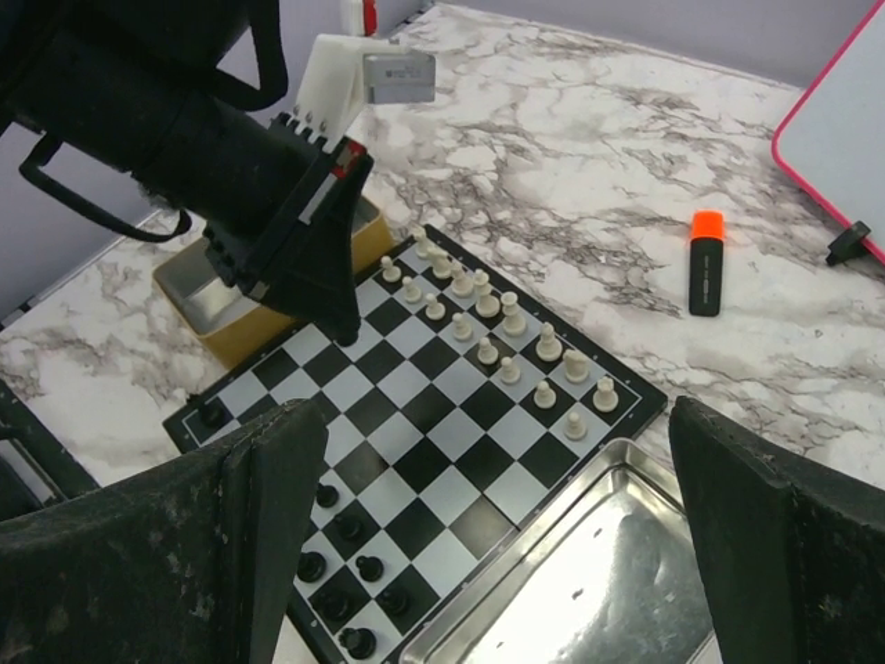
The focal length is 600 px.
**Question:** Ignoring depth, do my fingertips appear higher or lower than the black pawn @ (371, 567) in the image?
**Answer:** higher

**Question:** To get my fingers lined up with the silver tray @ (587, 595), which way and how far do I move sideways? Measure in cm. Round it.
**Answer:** right 5

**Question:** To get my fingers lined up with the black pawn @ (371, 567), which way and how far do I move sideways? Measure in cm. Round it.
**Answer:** left 9

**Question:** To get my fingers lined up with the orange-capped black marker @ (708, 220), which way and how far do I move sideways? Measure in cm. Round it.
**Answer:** right 17

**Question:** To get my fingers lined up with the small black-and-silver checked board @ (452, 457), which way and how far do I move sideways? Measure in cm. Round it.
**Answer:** left 4

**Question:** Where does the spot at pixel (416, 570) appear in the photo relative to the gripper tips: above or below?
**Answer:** below

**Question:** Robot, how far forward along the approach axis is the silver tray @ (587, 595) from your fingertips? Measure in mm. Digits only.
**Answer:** 35

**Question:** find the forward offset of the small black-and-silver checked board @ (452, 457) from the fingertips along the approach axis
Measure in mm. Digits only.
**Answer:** 127

